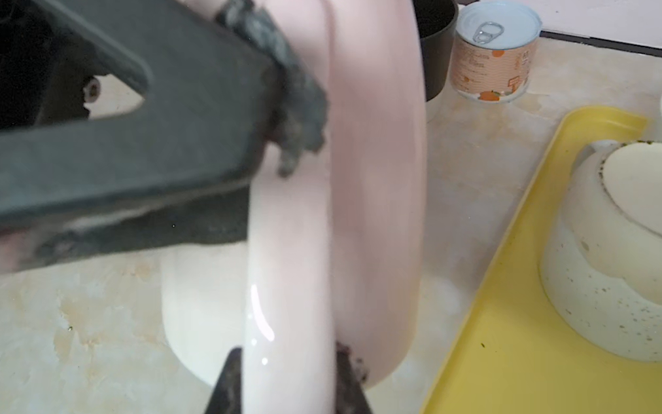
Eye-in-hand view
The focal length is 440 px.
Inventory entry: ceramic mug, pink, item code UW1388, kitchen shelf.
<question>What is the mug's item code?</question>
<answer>UW1388</answer>
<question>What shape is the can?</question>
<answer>A short cylinder</answer>
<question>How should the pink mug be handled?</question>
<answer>Grip it gently but securely by the handle and keep it from knocking against anything.</answer>
<question>If I drew a straight line from point 596,9 to the small can @ 494,50, how long would it be?</question>
<answer>7.4 inches</answer>
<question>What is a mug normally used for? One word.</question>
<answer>Drinking</answer>
